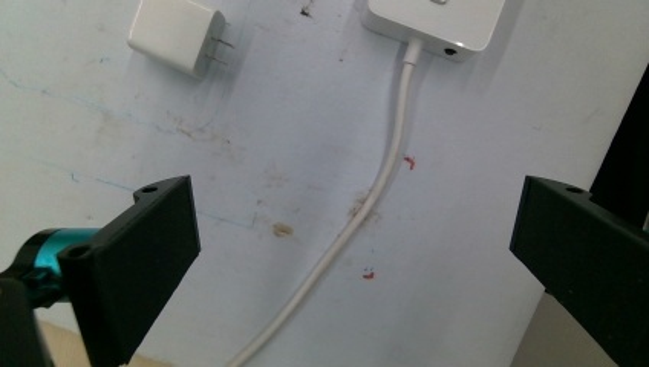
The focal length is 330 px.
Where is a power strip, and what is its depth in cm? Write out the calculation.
Location: (452, 23)
Endpoints: (375, 30), (492, 30)
Size in the image = 492 - 375 = 117 px
Physical size ≈ 7.7 cm
Depth = focal length · physical size / size in the image = 330 · 7.7 / 117 = 21.7 cm
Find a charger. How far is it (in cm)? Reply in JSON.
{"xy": [176, 28], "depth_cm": 21.9}
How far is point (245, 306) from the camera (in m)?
0.274
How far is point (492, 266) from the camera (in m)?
0.273
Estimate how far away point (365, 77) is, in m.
0.250
